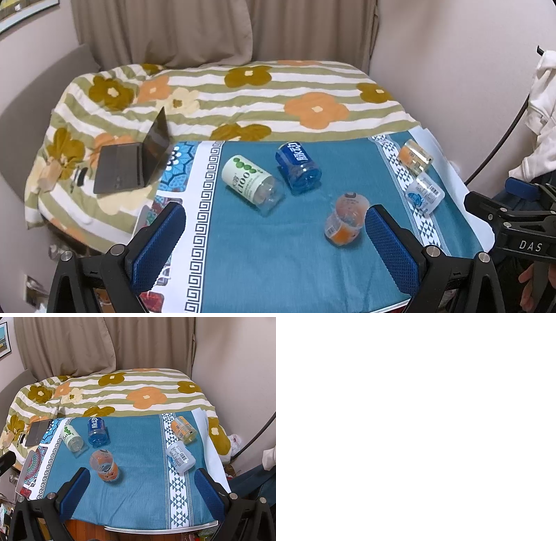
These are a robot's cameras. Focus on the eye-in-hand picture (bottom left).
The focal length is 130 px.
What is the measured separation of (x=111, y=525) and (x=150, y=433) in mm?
313

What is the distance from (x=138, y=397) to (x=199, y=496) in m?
0.764

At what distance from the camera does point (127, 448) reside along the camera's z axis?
39.0cm

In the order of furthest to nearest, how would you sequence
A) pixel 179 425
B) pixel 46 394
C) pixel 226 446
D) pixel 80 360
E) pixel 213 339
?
pixel 80 360
pixel 46 394
pixel 213 339
pixel 226 446
pixel 179 425

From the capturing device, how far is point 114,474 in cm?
29.9

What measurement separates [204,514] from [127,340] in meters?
1.523

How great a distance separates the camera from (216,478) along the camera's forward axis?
0.805 feet

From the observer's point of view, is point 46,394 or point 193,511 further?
point 46,394

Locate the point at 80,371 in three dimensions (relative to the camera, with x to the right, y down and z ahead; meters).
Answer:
(-0.726, -0.732, 1.338)

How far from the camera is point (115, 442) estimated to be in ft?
1.347

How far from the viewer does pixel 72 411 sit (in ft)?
2.821

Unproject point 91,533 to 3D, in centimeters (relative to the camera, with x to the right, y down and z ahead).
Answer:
(-37.4, 82.1, 67.0)

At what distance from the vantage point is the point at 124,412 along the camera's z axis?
79.9 centimetres

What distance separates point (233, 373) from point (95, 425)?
931mm

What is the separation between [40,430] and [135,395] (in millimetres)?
788

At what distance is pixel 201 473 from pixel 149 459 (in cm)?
27.3

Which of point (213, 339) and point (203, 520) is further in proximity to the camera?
point (213, 339)

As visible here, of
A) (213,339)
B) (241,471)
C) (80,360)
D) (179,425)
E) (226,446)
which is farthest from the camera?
(80,360)

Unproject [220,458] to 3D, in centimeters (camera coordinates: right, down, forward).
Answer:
(40.7, 14.1, 50.4)

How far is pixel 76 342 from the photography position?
1.011 meters

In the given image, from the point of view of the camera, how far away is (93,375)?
1214 mm

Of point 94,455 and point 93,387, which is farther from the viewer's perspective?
point 93,387

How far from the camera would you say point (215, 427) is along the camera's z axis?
1.813 ft
